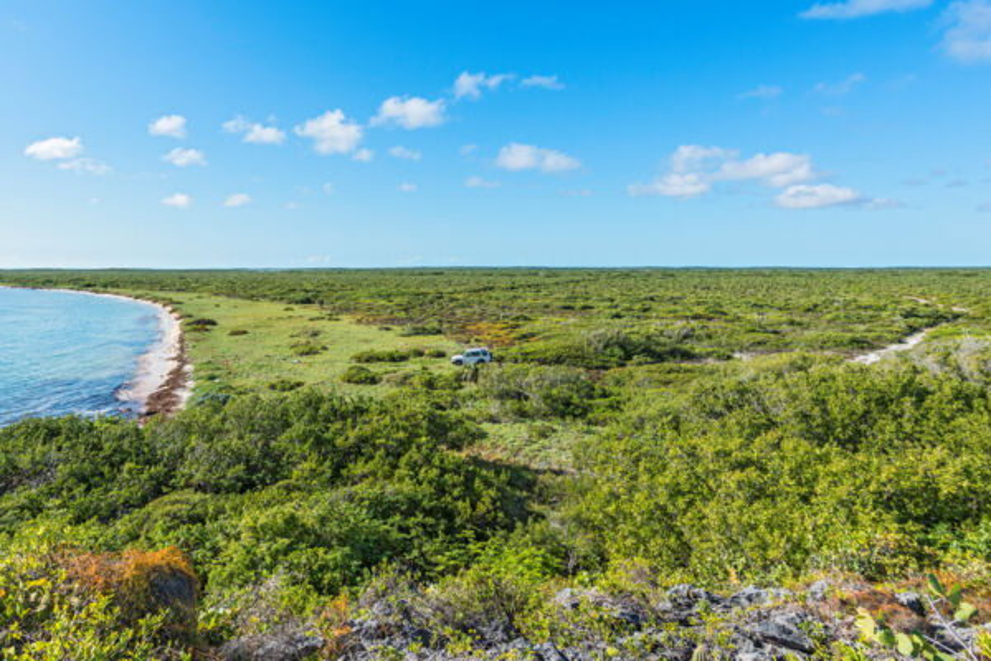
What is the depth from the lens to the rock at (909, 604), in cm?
481.6
